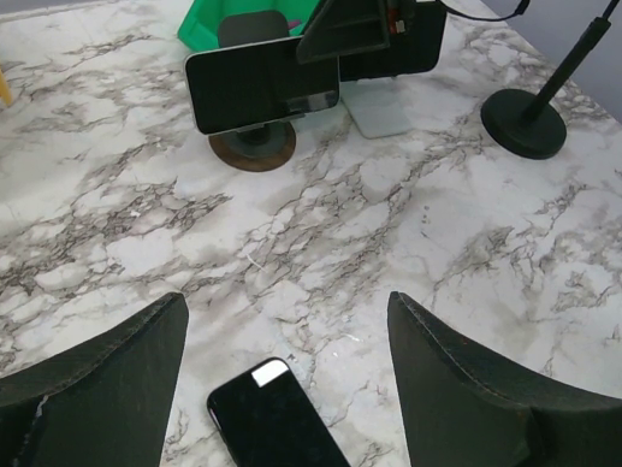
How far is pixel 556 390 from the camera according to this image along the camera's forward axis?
0.238ft

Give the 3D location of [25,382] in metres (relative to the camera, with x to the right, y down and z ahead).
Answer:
(-0.049, 0.025, 0.079)

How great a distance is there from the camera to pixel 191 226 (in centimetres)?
44.1

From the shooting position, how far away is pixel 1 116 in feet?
1.527

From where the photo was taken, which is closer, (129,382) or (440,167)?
(129,382)

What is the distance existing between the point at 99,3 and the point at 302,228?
0.399 m

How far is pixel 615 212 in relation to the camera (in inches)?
22.34

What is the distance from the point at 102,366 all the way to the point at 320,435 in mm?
302

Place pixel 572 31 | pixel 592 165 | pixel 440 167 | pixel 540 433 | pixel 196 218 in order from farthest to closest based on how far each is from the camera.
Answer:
pixel 572 31, pixel 592 165, pixel 440 167, pixel 196 218, pixel 540 433

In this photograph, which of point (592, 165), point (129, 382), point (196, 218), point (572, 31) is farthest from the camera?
point (572, 31)

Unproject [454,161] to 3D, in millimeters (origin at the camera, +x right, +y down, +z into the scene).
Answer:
(168, -84, 557)

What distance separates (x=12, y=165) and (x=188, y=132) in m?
0.168

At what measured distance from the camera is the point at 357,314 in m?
0.427

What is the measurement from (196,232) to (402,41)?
30.5 centimetres

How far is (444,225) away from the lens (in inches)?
19.81

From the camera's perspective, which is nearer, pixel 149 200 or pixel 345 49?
pixel 345 49

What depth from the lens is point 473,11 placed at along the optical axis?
749 millimetres

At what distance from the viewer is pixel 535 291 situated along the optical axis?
48.1cm

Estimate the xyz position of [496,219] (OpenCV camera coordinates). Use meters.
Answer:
(0.205, -0.015, 0.523)

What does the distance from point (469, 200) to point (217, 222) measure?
0.281 m

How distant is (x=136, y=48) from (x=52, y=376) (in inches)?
21.78

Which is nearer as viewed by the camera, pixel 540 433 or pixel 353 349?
pixel 540 433

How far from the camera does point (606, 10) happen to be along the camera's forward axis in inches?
19.46
